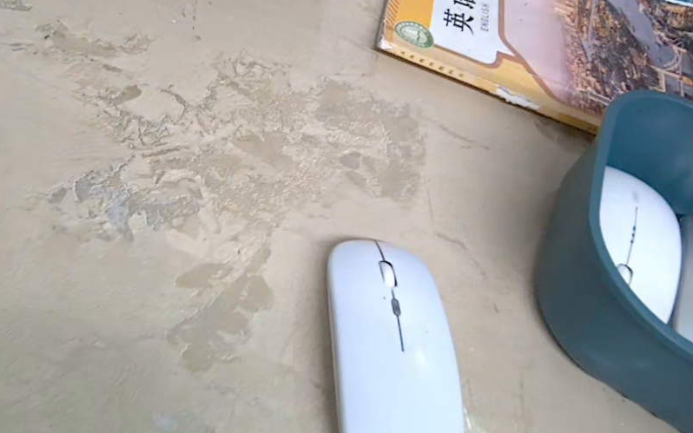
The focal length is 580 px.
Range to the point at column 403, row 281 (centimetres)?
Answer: 29.3 centimetres
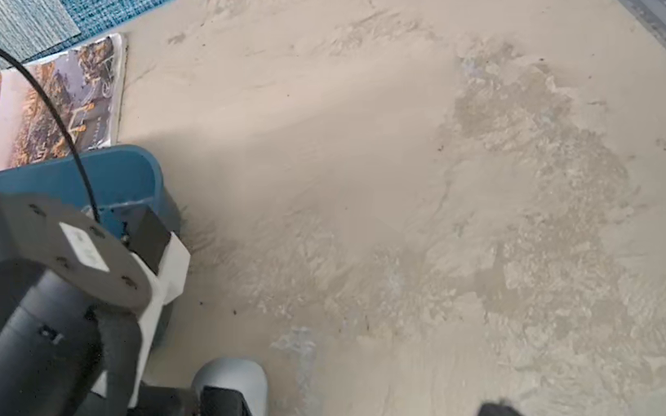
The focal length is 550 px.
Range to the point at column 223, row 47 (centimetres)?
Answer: 56.6 centimetres
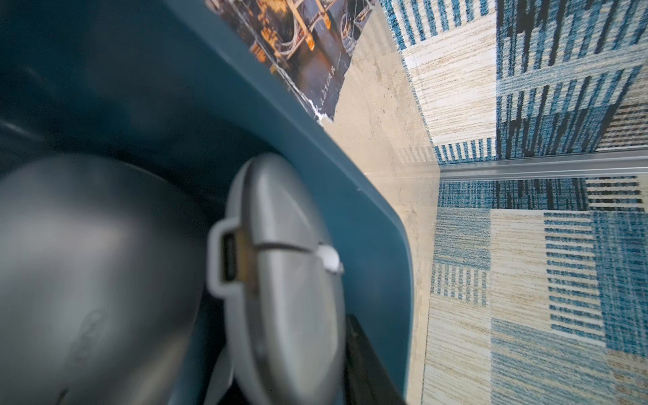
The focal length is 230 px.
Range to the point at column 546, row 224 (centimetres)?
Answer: 45.7 centimetres
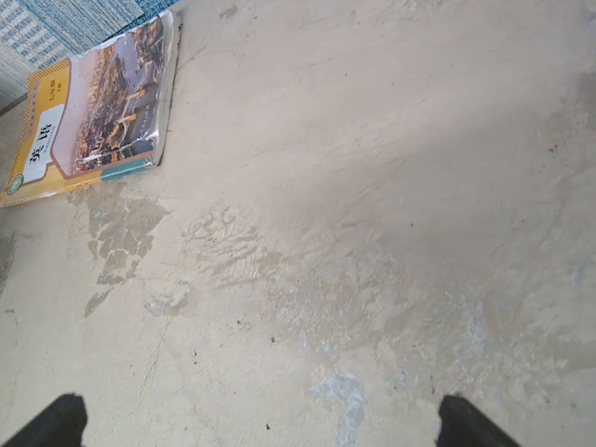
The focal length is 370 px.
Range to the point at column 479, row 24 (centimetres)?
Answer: 26.5 centimetres
